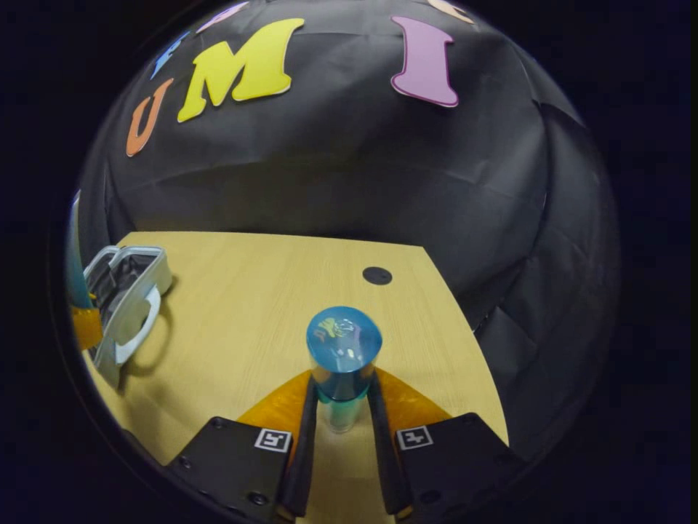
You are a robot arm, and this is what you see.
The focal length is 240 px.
Operator: How far does the camera sit from the blue-capped green bottle at 342,364?
Robot: 8.4 cm
Operator: From this vantage point, how far off is pixel 495,415?
Robot: 16.9 cm
Operator: Camera distance of pixel 300,435?
Robot: 6.7 cm
Operator: Check which of pixel 228,341 and pixel 250,161 is farther from the camera.
Robot: Pixel 250,161
Operator: Determine whether pixel 342,172 is located at a distance greater than 90 cm from the camera. (Y/N)
Robot: N
Operator: Guess how far pixel 225,298 is from the lens.
Robot: 31.9 cm
